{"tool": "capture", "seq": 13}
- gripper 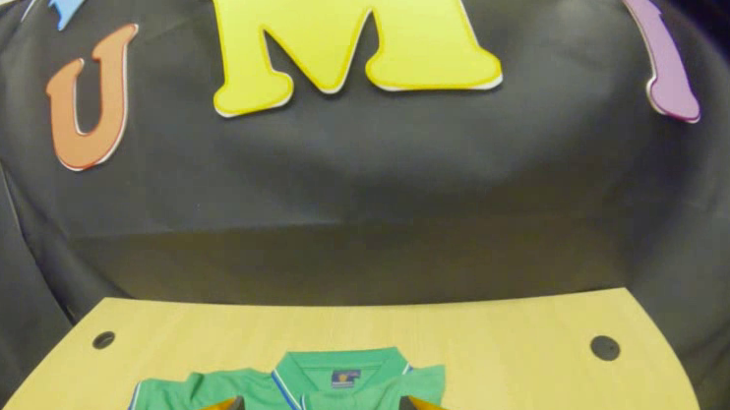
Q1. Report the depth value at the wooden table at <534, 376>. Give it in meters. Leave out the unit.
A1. 0.300

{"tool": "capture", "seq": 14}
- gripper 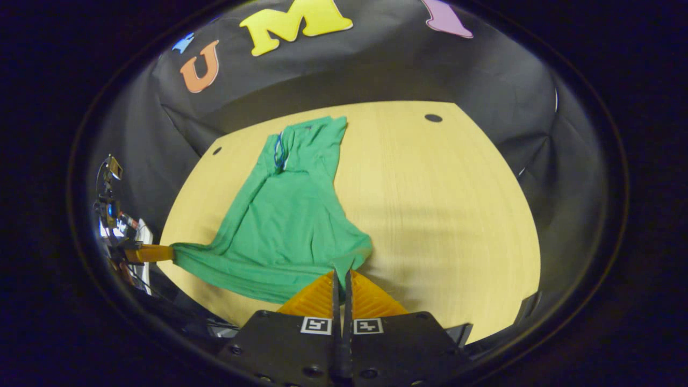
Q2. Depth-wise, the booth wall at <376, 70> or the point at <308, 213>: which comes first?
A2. point at <308, 213>

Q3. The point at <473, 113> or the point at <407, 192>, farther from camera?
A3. point at <473, 113>

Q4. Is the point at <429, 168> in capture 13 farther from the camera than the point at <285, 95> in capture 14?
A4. No.

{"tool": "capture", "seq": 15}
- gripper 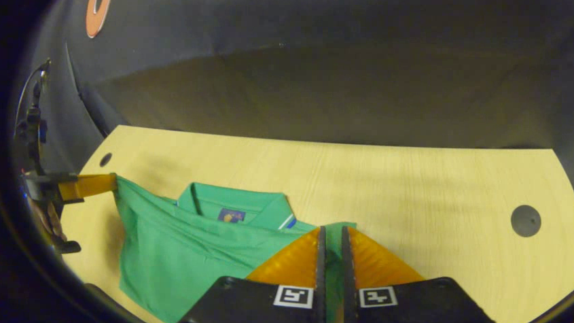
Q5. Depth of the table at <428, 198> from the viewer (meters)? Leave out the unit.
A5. 0.214

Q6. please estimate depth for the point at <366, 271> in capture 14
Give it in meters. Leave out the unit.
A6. 0.223

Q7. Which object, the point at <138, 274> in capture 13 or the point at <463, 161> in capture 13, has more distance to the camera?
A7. point at <138, 274> in capture 13

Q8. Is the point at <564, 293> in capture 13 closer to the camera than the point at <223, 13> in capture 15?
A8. No.

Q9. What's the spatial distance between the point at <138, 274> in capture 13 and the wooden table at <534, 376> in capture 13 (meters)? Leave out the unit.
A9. 0.712

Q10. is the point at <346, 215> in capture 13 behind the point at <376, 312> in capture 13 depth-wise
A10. No.

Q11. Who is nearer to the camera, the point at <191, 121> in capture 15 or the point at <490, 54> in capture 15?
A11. point at <490, 54> in capture 15

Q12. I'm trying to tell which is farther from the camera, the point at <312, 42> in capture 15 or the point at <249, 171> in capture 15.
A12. point at <249, 171> in capture 15

